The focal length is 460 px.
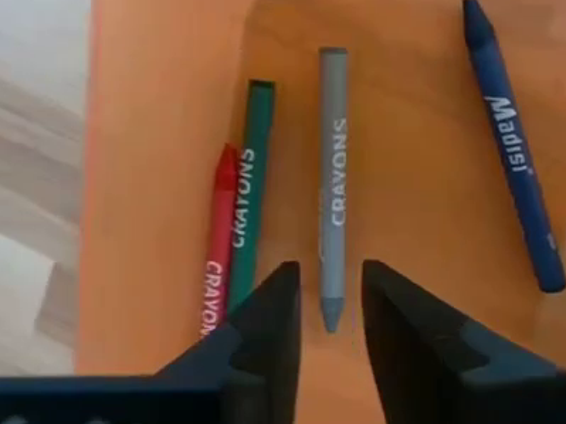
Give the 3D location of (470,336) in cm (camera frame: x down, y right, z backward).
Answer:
(1.9, 2.8, -6.9)

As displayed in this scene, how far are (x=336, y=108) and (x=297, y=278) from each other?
0.06 meters

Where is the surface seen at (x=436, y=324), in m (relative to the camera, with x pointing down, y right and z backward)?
(0.018, 0.025, -0.073)

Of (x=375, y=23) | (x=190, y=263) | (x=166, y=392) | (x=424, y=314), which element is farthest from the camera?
(x=190, y=263)

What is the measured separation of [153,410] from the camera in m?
0.04

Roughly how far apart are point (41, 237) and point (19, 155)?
0.03 metres

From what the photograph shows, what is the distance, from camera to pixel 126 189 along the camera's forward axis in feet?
0.51

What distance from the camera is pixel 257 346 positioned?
0.215 feet

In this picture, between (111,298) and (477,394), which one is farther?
(111,298)

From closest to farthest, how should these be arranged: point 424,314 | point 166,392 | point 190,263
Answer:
point 166,392
point 424,314
point 190,263

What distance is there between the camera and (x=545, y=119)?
0.422 ft

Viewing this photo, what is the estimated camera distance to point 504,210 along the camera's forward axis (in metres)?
0.14

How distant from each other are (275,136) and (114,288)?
0.263 ft

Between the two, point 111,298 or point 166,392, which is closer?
point 166,392

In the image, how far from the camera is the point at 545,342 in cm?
14.5

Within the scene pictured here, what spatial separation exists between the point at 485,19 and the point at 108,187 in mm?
127

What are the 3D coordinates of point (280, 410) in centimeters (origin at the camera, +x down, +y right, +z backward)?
(3.0, 0.0, -7.0)

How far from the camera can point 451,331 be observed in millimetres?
71

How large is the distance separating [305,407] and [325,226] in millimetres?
72

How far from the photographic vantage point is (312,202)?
144 millimetres

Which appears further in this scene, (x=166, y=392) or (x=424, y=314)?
(x=424, y=314)

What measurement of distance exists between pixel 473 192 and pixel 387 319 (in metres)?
0.07

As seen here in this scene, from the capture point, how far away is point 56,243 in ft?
0.54
